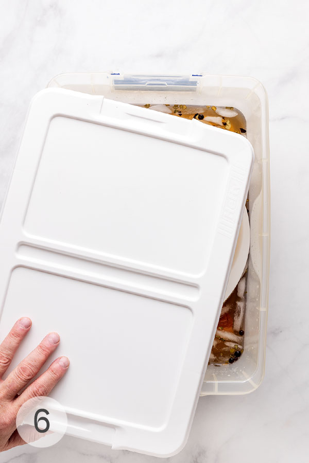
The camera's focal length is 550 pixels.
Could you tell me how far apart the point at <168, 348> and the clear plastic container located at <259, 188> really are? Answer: 24.4 cm.
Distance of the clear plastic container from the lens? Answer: 72.5 cm.
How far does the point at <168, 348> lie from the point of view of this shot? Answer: 64.0 cm.
